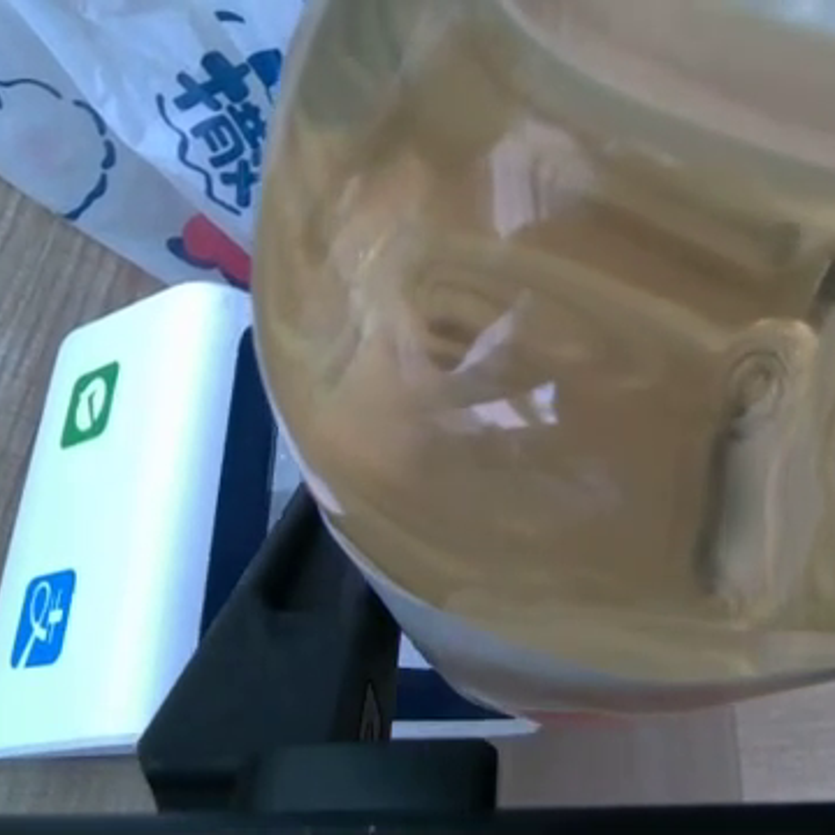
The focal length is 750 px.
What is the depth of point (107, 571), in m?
0.133
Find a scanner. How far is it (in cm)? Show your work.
Position in the image: (112, 557)
Endpoints: (93, 753), (211, 283)
Apparent size = √((211 - 93)² + (753 - 283)²) = 485 px
True size ≈ 9.1 cm
Depth = focal length × true size / apparent size = 750 × 9.1 / 485 = 14.1 cm
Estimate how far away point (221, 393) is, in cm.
14.6
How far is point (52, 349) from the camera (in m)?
0.176
